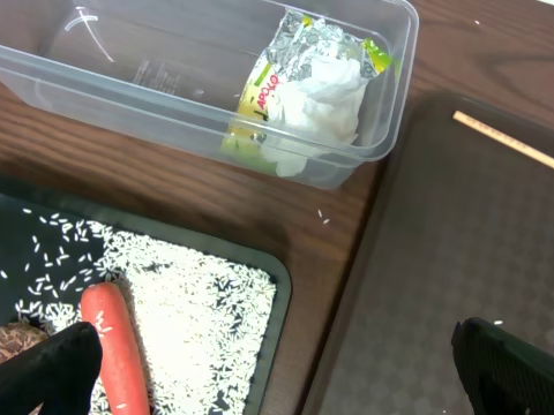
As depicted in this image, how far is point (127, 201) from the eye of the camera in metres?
0.311

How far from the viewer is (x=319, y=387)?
27.9cm

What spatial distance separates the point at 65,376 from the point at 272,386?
226mm

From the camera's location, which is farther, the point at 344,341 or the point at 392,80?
the point at 344,341

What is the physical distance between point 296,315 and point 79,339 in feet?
0.738

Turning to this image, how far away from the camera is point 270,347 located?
11.11 inches

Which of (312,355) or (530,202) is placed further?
(530,202)

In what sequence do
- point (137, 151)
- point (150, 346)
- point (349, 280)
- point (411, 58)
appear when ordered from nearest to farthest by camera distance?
point (411, 58)
point (150, 346)
point (349, 280)
point (137, 151)

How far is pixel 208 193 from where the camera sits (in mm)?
319

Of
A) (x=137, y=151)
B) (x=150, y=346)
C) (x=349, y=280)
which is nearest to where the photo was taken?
(x=150, y=346)

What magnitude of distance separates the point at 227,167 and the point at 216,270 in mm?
89

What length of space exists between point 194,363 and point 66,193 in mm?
165

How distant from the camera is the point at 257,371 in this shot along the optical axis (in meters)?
0.279

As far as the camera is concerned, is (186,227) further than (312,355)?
Yes

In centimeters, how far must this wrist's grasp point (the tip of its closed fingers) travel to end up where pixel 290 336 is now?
20.7

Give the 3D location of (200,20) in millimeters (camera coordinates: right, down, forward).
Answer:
(-75, -182, 363)

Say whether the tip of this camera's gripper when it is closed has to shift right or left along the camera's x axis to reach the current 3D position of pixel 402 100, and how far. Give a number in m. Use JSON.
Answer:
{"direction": "right", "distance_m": 0.083}

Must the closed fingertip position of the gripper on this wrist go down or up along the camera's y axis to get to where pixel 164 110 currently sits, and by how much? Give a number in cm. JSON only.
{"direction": "up", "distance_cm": 9.7}

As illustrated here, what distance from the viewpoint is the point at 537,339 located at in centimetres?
30.2

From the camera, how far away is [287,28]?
28.4cm

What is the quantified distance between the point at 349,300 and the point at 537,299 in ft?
0.532

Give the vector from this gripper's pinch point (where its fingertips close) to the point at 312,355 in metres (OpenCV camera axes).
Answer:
(0.028, 0.080, 0.193)

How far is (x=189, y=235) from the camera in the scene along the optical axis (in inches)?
11.75

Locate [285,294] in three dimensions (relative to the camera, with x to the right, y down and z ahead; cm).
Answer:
(0.7, 6.8, 29.2)

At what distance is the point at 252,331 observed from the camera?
287 millimetres

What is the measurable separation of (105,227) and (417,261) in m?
0.257

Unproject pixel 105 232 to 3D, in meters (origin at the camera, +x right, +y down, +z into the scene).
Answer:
(-0.137, 0.020, 0.298)
